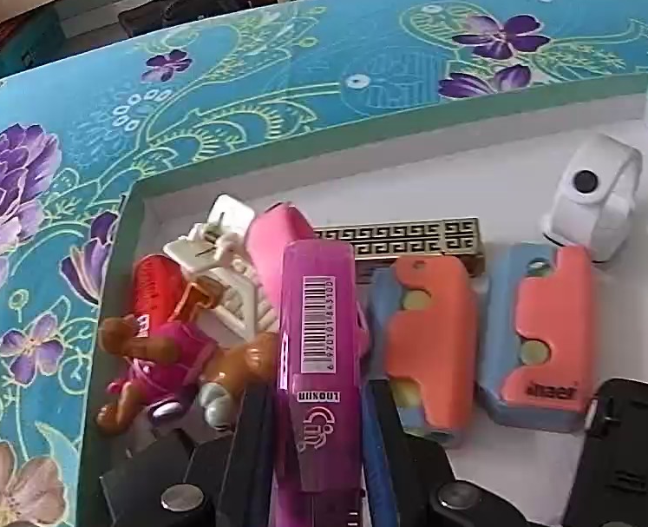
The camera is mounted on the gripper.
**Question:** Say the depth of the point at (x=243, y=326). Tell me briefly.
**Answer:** The point at (x=243, y=326) is at a depth of 18.0 centimetres.

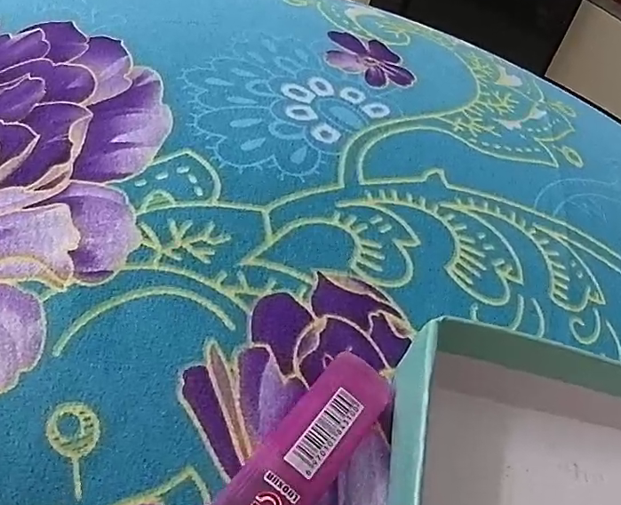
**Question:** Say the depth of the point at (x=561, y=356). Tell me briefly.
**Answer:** The point at (x=561, y=356) is at a depth of 14.4 centimetres.

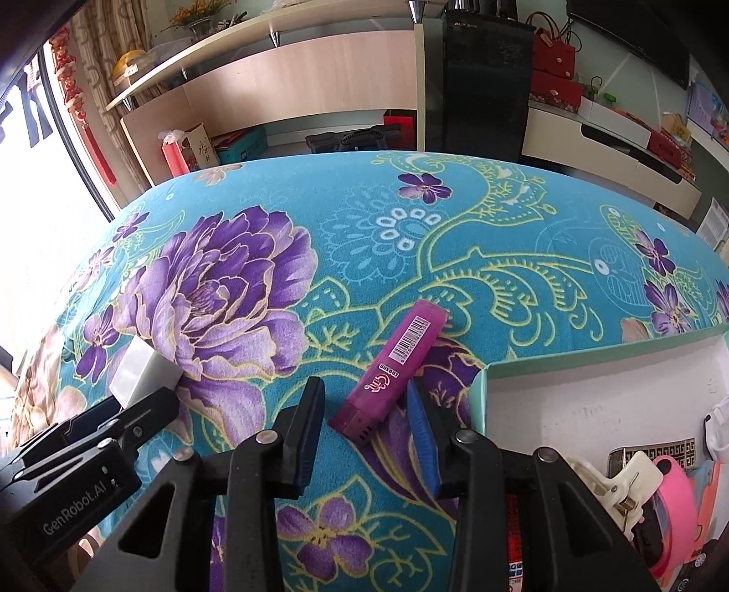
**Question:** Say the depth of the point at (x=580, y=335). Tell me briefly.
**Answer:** The point at (x=580, y=335) is at a depth of 13.1 centimetres.

